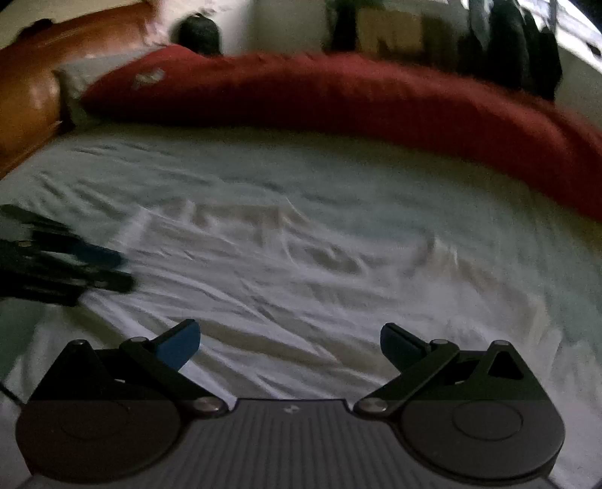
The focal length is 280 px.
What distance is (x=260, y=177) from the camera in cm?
35.3

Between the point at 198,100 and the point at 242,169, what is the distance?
0.925 feet

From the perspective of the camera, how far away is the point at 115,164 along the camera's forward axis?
0.442 meters

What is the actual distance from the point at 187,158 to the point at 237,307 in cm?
31.6

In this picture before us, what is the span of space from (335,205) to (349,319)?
0.146 meters

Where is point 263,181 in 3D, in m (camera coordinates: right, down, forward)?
(-0.031, -0.089, 0.344)

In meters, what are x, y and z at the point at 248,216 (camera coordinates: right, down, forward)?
(-0.040, -0.037, 0.285)

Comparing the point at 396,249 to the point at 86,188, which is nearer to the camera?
the point at 396,249

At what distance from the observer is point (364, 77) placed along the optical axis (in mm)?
418

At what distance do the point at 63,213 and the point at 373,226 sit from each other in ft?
1.450

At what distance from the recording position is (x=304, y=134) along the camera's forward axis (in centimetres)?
45.6

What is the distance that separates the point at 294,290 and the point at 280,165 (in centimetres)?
22.1

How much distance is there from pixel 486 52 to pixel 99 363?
1516 millimetres

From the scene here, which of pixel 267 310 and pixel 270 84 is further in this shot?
pixel 270 84

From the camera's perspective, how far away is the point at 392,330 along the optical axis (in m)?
0.113

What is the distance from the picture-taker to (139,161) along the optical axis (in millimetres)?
433

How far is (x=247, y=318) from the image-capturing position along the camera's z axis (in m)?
0.195

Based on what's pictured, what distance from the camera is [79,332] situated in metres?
0.184

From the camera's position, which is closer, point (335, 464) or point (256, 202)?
point (335, 464)

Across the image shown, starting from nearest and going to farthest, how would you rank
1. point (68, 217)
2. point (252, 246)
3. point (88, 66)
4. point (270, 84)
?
point (252, 246) → point (68, 217) → point (270, 84) → point (88, 66)

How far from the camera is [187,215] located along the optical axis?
29.4 centimetres

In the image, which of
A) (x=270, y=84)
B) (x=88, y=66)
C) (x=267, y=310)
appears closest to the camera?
(x=267, y=310)

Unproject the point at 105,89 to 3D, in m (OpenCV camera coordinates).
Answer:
(-0.662, -0.588, 0.726)
